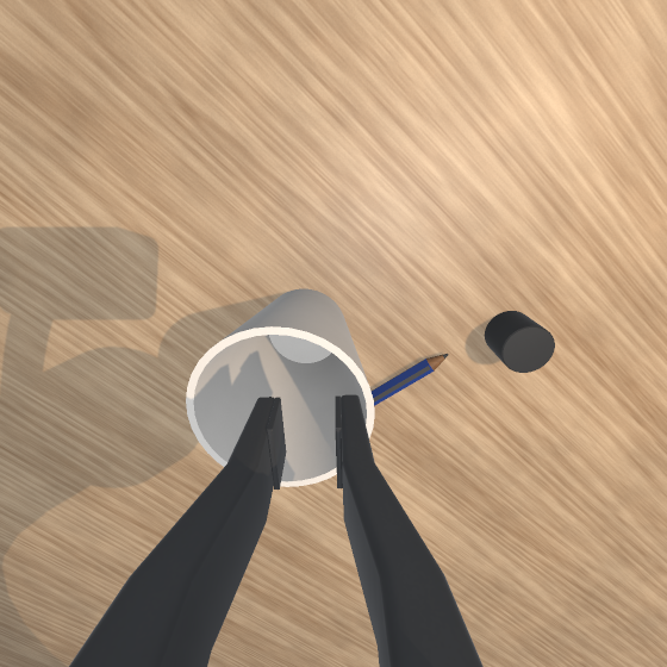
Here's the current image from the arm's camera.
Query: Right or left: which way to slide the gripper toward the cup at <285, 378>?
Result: Left.
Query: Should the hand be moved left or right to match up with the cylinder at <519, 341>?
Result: Right.
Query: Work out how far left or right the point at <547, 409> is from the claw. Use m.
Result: Right 0.152 m.
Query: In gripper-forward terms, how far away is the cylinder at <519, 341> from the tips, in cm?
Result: 8.5 cm.
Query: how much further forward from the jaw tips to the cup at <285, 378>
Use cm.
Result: 9.2 cm.
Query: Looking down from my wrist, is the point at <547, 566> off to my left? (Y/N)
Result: N.
